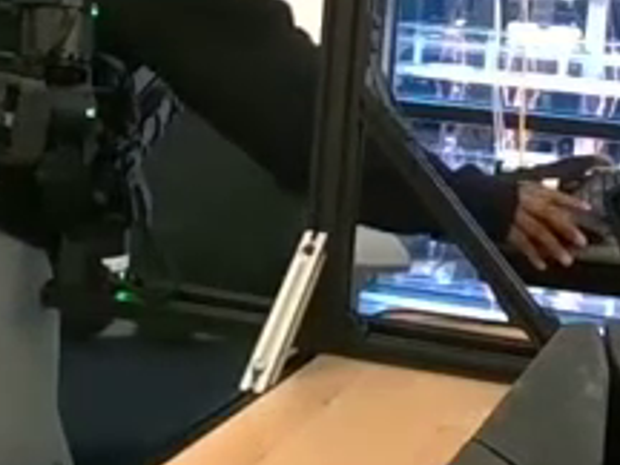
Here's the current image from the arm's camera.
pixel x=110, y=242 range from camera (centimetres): 93.7
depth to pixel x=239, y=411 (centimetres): 71.0
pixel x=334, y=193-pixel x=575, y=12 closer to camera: pixel x=334, y=193
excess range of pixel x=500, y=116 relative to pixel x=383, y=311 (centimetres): 299.7
